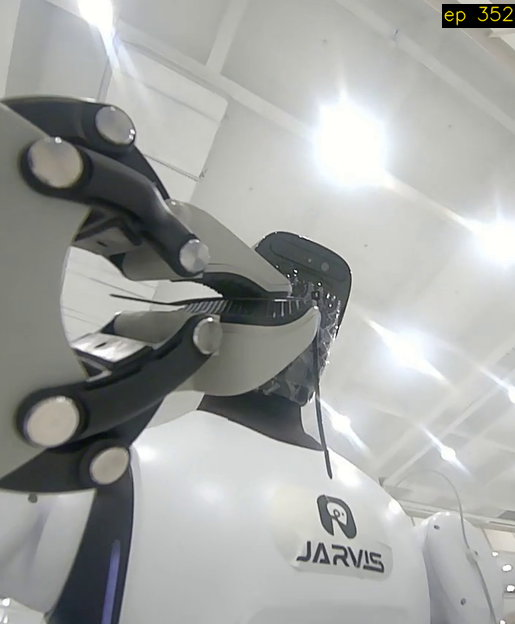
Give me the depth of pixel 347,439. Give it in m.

5.42 m.

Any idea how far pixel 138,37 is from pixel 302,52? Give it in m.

1.88 m.

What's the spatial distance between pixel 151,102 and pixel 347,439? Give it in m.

5.48 m.

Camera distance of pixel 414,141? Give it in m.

3.92 m.

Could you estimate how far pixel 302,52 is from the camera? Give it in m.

3.74 m.

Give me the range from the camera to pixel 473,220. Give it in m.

4.05 m.

